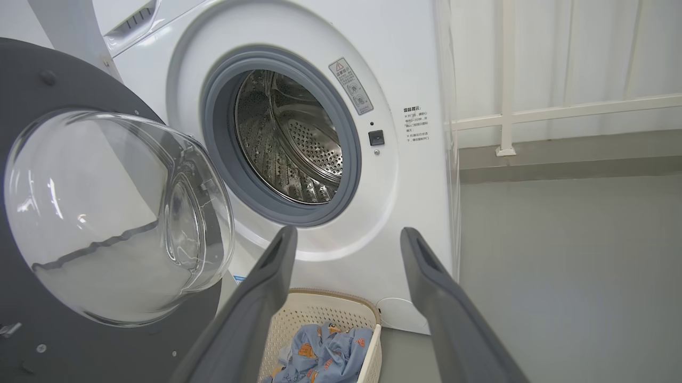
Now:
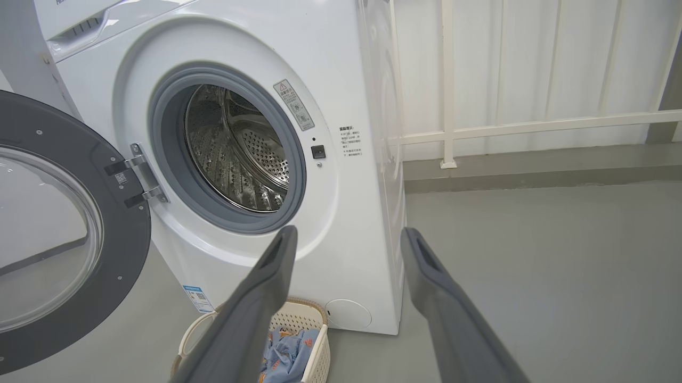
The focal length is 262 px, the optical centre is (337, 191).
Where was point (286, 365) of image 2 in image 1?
[340, 365]
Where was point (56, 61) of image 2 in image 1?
[113, 56]
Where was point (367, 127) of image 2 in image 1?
[438, 107]
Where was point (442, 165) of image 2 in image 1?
[498, 152]
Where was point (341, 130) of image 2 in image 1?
[405, 111]
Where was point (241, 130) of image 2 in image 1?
[286, 121]
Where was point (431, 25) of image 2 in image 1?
out of view
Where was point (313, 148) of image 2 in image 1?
[370, 133]
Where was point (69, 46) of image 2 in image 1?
[124, 39]
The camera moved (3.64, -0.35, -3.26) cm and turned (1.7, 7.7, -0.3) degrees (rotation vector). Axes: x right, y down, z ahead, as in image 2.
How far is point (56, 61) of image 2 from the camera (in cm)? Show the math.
Same point in image 1: (113, 56)
Lens distortion: too large to triangulate
Estimated depth ≈ 45.6 cm
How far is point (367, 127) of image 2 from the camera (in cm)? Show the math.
Same point in image 1: (438, 107)
Lens distortion: small
With the camera's turn undone = (438, 107) rotated by (-1.7, -7.7, 0.3) degrees = (399, 119)
Parallax in x = 399 - 367 = 32 px
Pixels from centre = 399 - 337 = 62 px
Depth = (focal length · move right - pixels from centre · move ahead) / parallax = (262 · 3.64 - 62 · (-3.26)) / 32 = (953.68 - (-202.12)) / 32 = 1155.8 / 32 = 36.1 cm
